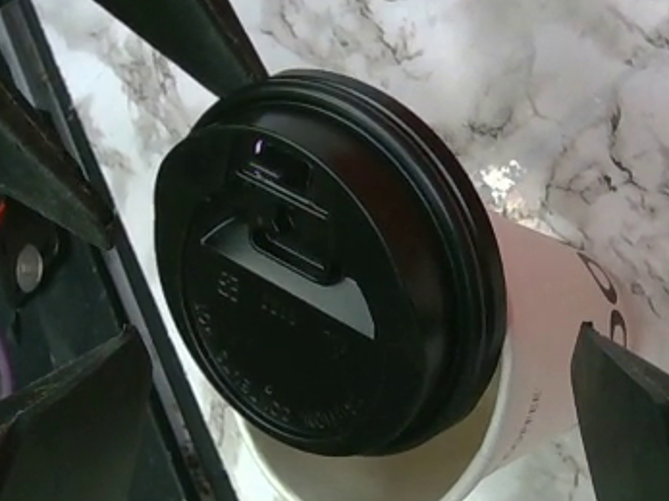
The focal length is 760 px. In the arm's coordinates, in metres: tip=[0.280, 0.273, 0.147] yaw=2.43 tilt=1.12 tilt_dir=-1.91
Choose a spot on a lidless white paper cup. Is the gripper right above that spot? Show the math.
Lidless white paper cup: at (365, 496)
Spot straight below the gripper: (364, 354)
Error right in the picture ≈ -0.023 m
Error up in the picture ≈ -0.034 m
Picture right, in the arm's axes = (cos(yaw), sin(yaw)) = (cos(2.43), sin(2.43)) = (-0.757, 0.653)
Picture up, in the arm's axes = (-sin(yaw), cos(yaw)) = (-0.653, -0.757)
Move = error right × picture right + error up × picture up = -0.023 × (-0.757, 0.653) + (-0.034) × (-0.653, -0.757) = (0.040, 0.011) m
New position = tip + move = (0.280, 0.273) + (0.040, 0.011) = (0.320, 0.284) m
Length of the move = √(0.040² + 0.011²) = 0.041 m
Lined up (within 0.02 m)? 0.041 ≥ 0.02, so no
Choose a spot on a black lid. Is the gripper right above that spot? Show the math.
Black lid: at (330, 264)
Spot straight below the gripper: (364, 354)
Error right in the picture ≈ -0.005 m
Error up in the picture ≈ 0.018 m
Picture right, in the arm's axes = (cos(yaw), sin(yaw)) = (cos(2.43), sin(2.43)) = (-0.757, 0.653)
Picture up, in the arm's axes = (-sin(yaw), cos(yaw)) = (-0.653, -0.757)
Move = error right × picture right + error up × picture up = -0.005 × (-0.757, 0.653) + 0.018 × (-0.653, -0.757) = (-0.008, -0.017) m
New position = tip + move = (0.280, 0.273) + (-0.008, -0.017) = (0.272, 0.256) m
Length of the move = √((-0.008)² + (-0.017)²) = 0.019 m
Lined up (within 0.02 m)? 0.019 < 0.02, so yes
